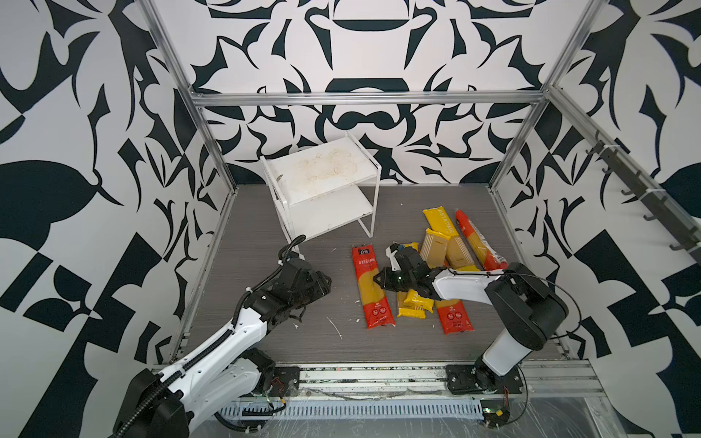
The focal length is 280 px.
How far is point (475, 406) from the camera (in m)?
0.721
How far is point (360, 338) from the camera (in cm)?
83.7
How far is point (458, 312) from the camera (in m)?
0.855
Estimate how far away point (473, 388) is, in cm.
74.0
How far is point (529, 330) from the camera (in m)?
0.458
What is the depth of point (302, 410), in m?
0.714
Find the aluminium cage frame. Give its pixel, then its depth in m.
(680, 214), 0.560 m
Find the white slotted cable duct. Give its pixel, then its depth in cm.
(324, 407), 72.1 cm
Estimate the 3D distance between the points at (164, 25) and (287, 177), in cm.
56.9
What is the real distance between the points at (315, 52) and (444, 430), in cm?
110.7
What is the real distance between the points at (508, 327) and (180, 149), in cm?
104.3
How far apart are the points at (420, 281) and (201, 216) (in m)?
0.810
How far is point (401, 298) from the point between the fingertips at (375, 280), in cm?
10.3
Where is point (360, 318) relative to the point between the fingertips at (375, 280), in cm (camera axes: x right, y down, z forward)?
-5.3, 10.5, -6.8
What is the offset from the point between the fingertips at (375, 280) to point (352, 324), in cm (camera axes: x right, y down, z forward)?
-7.8, 12.0, -7.2
